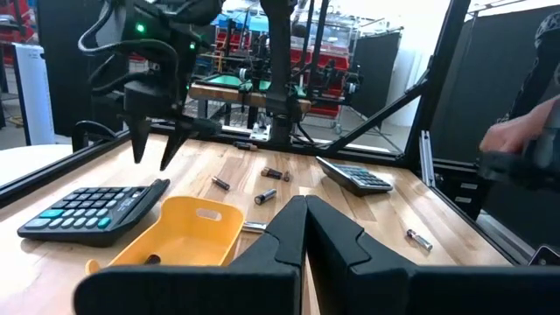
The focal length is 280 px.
Q1. Swiping the dark calculator seen at (96, 209) away from the gripper: right or left, from the camera's view?
A1. Left.

Q2. To retreat from the dark calculator seen at (96, 209), should a gripper at the image's centre head right or left in the picture?
A2. Right.

